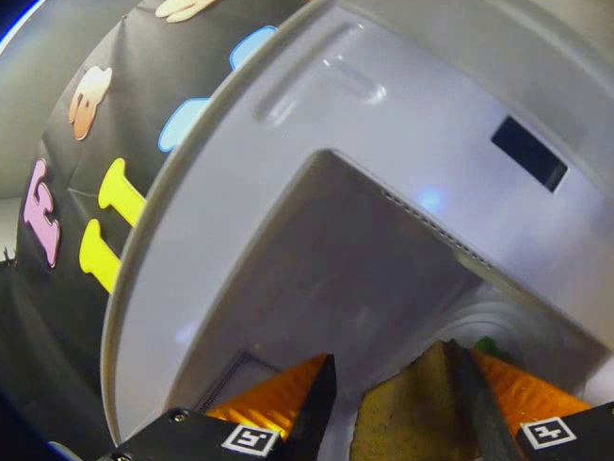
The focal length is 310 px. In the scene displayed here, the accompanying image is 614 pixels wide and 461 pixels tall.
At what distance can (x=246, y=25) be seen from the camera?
54.1 centimetres

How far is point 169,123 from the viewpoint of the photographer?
0.584 meters

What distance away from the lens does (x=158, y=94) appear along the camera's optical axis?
1.957 ft

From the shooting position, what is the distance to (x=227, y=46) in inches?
21.69

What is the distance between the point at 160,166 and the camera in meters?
0.589

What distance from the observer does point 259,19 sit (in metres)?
0.533

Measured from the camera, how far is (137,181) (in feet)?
1.996

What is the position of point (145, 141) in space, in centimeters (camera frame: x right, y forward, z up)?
(-38.0, 60.3, 21.8)

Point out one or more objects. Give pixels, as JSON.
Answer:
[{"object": "brown toasted sandwich wedge", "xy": [413, 424]}, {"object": "open white microwave", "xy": [387, 164]}]

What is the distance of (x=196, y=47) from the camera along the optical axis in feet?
1.884
